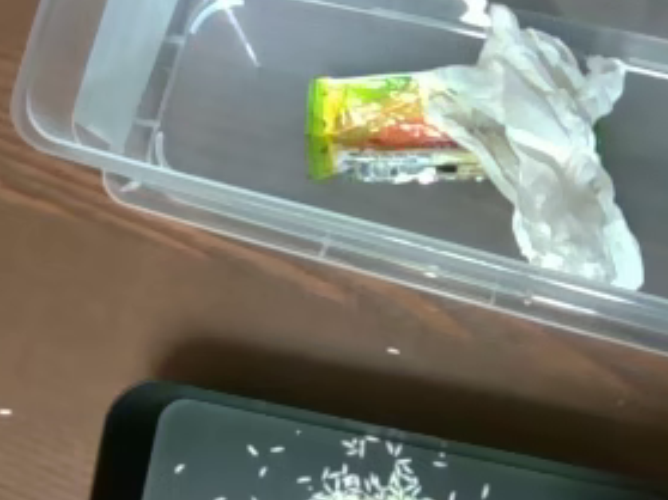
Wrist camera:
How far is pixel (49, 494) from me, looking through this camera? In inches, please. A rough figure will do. 15 in
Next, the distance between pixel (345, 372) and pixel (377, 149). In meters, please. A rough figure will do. 0.11 m
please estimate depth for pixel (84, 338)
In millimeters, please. 401 mm
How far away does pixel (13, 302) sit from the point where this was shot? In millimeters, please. 411 mm
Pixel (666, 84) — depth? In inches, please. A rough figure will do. 15 in
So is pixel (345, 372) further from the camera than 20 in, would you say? no
